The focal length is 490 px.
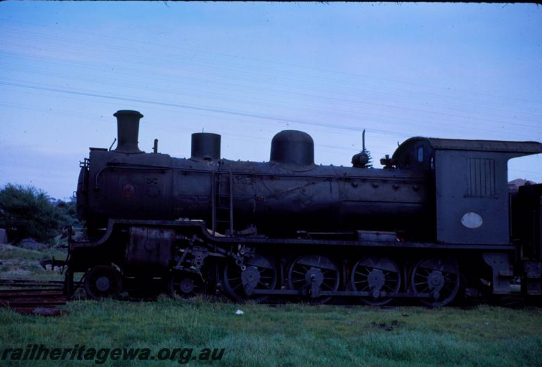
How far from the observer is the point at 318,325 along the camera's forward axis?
8.06m

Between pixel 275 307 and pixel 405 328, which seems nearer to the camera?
pixel 405 328

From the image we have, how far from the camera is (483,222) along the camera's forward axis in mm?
11507

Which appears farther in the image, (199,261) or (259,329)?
(199,261)

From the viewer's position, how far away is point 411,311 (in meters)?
10.4

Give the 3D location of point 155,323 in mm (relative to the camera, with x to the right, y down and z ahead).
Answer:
(-1782, 2156, 7602)

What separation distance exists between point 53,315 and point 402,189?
317 inches

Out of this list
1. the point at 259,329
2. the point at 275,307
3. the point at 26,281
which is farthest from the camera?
the point at 26,281

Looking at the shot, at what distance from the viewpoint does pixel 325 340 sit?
6870 millimetres

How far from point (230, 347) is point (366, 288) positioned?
19.9 ft

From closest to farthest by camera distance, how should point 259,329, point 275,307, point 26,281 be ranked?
point 259,329, point 275,307, point 26,281

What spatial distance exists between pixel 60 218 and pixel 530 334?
114 ft

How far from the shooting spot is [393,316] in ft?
30.9

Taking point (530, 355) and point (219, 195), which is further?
point (219, 195)

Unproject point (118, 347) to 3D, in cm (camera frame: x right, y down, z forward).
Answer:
(-191, 205, 620)

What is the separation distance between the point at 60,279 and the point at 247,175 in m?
7.76

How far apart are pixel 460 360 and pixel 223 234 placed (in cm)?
651

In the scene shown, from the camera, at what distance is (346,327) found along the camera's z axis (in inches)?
314

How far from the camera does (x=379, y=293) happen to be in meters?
11.3

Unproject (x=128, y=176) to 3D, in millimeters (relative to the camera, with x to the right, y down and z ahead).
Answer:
(-3086, -151, 10722)

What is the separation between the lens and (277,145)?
39.9 ft

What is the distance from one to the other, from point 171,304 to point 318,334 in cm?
357

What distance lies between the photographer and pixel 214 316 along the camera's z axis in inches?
333
